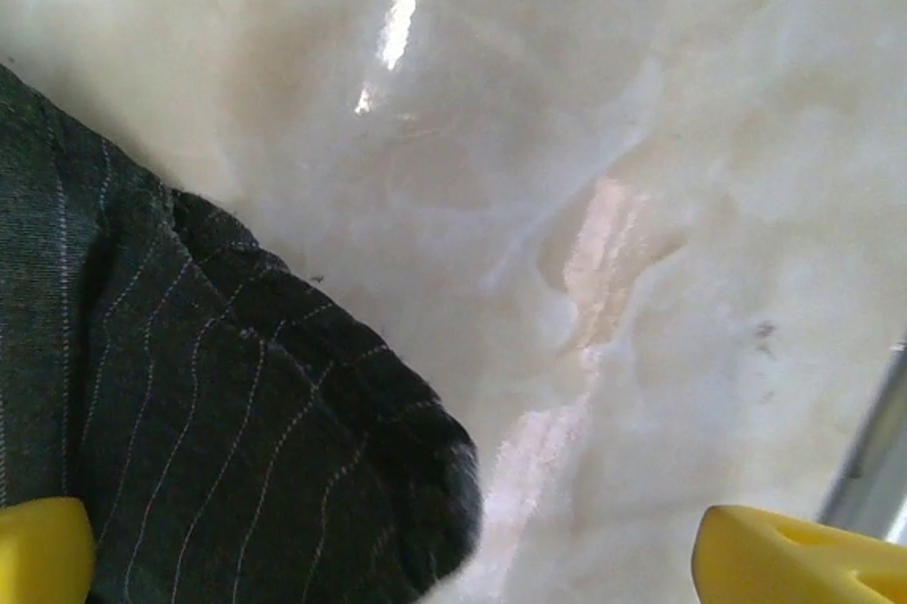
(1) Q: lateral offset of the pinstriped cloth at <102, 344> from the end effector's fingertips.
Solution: 5.5cm left
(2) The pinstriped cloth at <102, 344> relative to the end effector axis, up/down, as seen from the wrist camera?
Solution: 1.4cm up
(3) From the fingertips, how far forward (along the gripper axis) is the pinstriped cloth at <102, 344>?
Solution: about 3.3cm
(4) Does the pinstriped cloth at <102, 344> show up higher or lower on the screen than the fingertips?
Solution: higher
